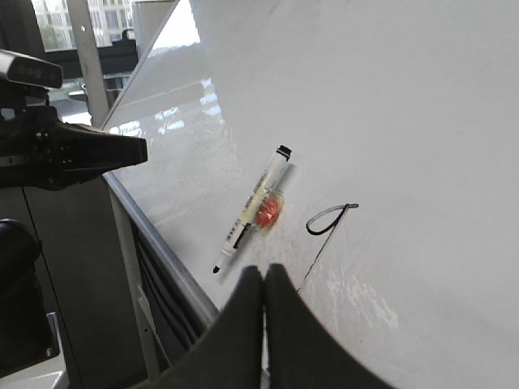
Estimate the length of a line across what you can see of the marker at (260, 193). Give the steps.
Real size ≈ 13.4 cm
Endpoints: (217, 272), (287, 147)
Apparent size = √((287 − 217)² + (272 − 147)²) = 143 px
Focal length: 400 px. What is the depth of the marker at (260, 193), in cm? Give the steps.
Distance from the camera = focal length × real size ÷ apparent size = 400 × 13.4 ÷ 143 = 37.5 cm
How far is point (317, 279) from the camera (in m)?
0.311
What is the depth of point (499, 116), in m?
0.258
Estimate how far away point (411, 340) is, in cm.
24.4
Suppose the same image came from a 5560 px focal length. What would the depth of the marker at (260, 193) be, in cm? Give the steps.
Distance from the camera = focal length × real size ÷ apparent size = 5560 × 13.4 ÷ 143 = 521.0 cm
